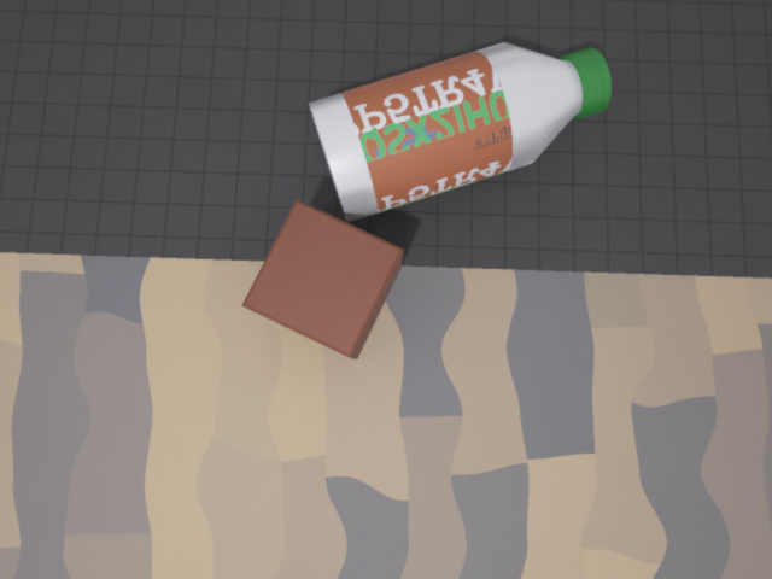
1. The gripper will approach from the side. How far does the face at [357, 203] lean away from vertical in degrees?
24
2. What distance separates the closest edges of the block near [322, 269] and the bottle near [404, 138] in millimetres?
5
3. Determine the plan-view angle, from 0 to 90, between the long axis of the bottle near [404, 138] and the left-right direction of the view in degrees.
18
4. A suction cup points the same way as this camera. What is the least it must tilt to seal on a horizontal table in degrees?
8
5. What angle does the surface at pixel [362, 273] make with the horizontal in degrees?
0
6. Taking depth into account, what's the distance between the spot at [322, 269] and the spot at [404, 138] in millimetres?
65
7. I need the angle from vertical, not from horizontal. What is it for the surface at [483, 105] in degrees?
77
